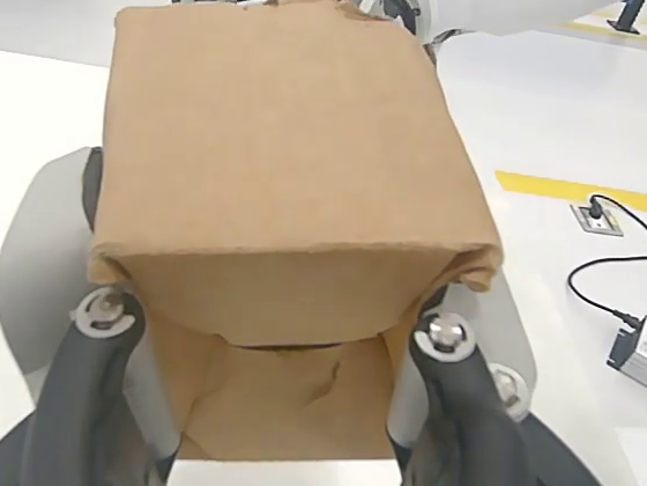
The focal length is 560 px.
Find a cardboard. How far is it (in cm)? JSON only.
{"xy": [292, 192], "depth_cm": 10.0}
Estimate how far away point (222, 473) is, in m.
0.287
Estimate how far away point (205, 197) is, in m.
0.099
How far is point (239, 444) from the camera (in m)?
0.127
